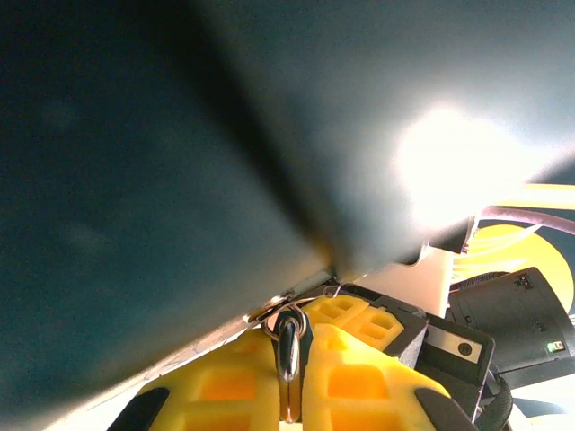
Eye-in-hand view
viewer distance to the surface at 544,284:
0.21m
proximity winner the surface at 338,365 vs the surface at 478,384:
the surface at 338,365
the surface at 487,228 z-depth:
0.63m
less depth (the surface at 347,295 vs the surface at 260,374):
the surface at 260,374
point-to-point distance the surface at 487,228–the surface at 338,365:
0.66m
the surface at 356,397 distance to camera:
0.07m
